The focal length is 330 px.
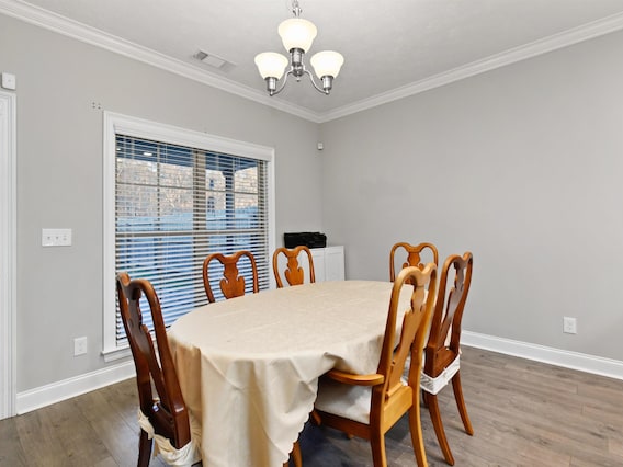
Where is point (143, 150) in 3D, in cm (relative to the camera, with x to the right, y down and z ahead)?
(-148, -73, 287)

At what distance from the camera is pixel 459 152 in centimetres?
344

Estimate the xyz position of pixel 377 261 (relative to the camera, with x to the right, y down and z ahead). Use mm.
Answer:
(808, 341, 4054)

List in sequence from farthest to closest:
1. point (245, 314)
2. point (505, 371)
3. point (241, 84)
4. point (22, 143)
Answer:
point (241, 84) → point (505, 371) → point (22, 143) → point (245, 314)

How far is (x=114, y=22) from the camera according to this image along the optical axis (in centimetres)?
245

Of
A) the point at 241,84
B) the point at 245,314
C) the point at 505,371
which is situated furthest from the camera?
the point at 241,84

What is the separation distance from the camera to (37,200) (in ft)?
7.52

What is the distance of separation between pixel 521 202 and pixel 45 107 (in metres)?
3.94

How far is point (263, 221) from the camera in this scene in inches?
154

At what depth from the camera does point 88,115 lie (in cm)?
253

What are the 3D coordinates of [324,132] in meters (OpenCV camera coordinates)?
(0.17, -1.42, 4.62)

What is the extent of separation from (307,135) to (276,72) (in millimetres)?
2490

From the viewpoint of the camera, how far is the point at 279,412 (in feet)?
3.82

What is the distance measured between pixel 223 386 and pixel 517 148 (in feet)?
10.5

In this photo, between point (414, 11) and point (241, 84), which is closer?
point (414, 11)

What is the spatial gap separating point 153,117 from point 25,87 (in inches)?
34.1

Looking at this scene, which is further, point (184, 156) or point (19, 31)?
point (184, 156)

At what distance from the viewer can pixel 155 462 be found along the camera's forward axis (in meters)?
1.71

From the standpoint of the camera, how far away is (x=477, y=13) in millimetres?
2475

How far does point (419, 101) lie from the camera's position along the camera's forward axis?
370cm

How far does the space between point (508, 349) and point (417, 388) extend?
2163 mm

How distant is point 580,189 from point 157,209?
3627mm

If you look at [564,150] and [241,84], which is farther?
[241,84]
